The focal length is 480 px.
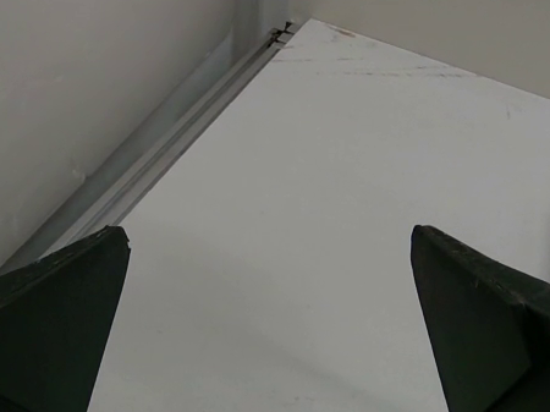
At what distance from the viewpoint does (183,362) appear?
34.2cm

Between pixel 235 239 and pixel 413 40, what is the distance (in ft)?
1.262

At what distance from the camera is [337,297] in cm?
38.5

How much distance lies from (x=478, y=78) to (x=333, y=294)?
381 millimetres

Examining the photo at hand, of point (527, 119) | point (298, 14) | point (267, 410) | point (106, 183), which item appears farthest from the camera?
point (298, 14)

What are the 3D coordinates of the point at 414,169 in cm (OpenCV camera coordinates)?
(14.3, -3.8, 48.4)

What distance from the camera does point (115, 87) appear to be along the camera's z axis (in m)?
0.483

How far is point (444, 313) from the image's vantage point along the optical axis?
0.399 feet

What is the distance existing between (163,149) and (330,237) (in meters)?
0.193

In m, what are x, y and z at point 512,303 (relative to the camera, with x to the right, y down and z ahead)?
(0.042, 0.017, 0.085)

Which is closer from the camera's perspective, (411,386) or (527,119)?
(411,386)

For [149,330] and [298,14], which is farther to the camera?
[298,14]

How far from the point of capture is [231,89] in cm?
55.2

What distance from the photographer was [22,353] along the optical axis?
0.096 meters

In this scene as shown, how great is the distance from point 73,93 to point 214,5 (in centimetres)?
25.9

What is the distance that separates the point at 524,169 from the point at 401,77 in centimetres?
18.3

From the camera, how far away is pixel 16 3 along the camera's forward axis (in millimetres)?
331

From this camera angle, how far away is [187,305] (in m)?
0.370

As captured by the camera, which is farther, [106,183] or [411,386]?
[106,183]

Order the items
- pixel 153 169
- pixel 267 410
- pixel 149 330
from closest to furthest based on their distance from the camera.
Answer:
pixel 267 410, pixel 149 330, pixel 153 169

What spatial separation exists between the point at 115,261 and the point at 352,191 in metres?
0.337

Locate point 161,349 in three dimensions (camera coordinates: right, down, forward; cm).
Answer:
(-8.0, 10.1, 34.6)

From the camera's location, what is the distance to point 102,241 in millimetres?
135
